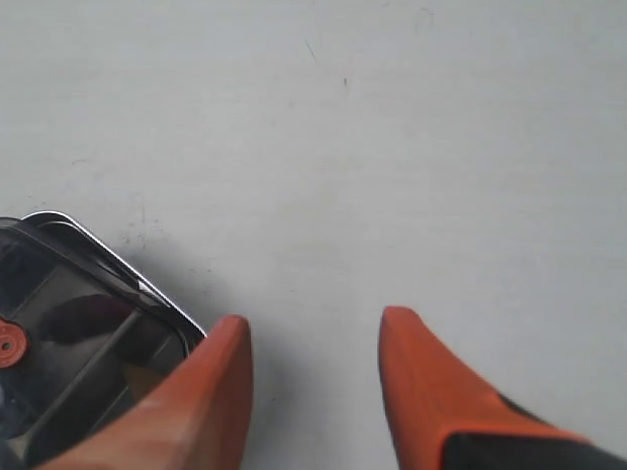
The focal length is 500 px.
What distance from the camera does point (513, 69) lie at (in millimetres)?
485

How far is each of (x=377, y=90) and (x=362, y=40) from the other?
0.219 ft

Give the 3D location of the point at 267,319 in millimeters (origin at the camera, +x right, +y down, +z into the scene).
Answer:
(-39, 71, 422)

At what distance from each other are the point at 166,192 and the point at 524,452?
0.456 meters

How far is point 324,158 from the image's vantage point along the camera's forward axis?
0.475 metres

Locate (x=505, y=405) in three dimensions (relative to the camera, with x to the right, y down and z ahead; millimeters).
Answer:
(29, 26, 77)

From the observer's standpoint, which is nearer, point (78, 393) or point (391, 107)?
point (78, 393)

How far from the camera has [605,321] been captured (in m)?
0.388

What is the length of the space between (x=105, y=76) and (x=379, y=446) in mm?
465

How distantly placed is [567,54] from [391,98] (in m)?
0.175

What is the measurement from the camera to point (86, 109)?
53.3cm

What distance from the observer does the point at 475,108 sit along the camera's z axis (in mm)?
474

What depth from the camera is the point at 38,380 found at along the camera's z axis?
1.130ft

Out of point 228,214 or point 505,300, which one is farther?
point 228,214

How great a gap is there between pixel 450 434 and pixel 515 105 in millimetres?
460

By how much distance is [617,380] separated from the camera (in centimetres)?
37.2

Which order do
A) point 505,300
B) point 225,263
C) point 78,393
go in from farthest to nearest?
1. point 225,263
2. point 505,300
3. point 78,393

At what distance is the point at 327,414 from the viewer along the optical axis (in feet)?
1.275

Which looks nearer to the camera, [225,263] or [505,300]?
[505,300]

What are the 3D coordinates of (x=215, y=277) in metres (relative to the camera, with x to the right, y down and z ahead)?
(-0.086, 0.037, 0.442)

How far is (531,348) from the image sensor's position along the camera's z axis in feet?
1.271

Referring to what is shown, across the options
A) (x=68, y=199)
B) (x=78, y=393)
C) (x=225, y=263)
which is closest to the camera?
(x=78, y=393)

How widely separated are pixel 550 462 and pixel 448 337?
0.350 meters
